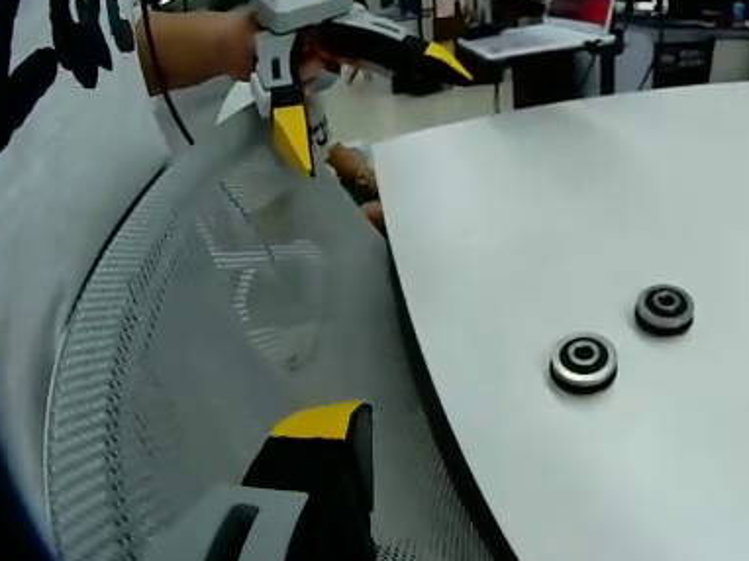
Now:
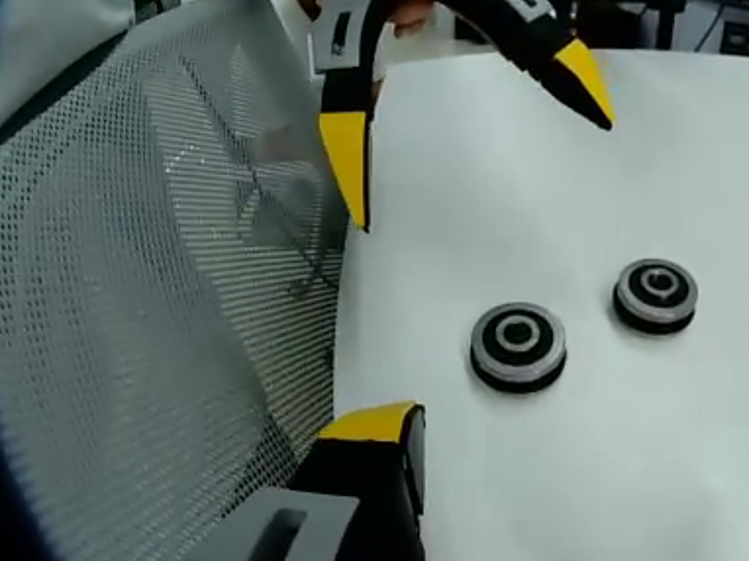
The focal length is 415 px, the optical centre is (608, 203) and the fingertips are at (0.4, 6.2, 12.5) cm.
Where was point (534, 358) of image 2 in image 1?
[596, 368]
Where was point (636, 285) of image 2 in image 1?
[650, 304]
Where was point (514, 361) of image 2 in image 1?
[583, 371]
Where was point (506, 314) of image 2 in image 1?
[574, 341]
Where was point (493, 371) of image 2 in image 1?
[567, 379]
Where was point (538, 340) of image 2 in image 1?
[598, 356]
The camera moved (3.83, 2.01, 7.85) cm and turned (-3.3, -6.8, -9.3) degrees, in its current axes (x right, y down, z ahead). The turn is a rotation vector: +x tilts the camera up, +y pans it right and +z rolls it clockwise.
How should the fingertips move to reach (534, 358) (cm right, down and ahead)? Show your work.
Same point in image 1: (596, 368)
Lens distortion: small
Corrected for the turn = (596, 368) rotated by (3.3, 6.8, 9.3) degrees = (621, 341)
Parallax in x = 621 - 534 = 87 px
Pixels from centre = 621 - 608 = 13 px
Depth = (focal length × move right - pixels from centre × move ahead) / parallax = (415 × 3.83 - 13 × 7.85) / 87 = (1589.45 - 102.05) / 87 = 1487.4 / 87 = 17.1 cm
Right of the camera ≈ -3.2 cm
Down from the camera ≈ 6.8 cm
Offset = (right, down, depth) - fingertips = (-3.2, 6.8, 17.1) - (0.4, 6.2, 12.5) = (-3.6, 0.6, 4.6) cm
Would the fingertips close on that exact spot? no
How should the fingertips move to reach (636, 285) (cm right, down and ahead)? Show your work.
Same point in image 1: (650, 304)
Lens distortion: small
Corrected for the turn = (650, 304) rotated by (3.3, 6.8, 9.3) degrees = (684, 290)
Parallax in x = 684 - 636 = 48 px
Pixels from centre = 684 - 608 = 76 px
Depth = (focal length × move right - pixels from centre × move ahead) / parallax = (415 × 3.83 - 76 × 7.85) / 48 = (1589.45 - 596.6) / 48 = 992.85 / 48 = 20.7 cm
Right of the camera = (x - centre x) × depth / focal length = (636 - 608) × 20.7 / 415 = 1.4 cm
Down from the camera = (y - centre y) × depth / focal length = (285 - 203) × 20.7 / 415 = 4.1 cm
Offset = (right, down, depth) - fingertips = (1.4, 4.1, 20.7) - (0.4, 6.2, 12.5) = (1.0, -2.1, 8.2) cm
Would the fingertips close on that exact spot? no
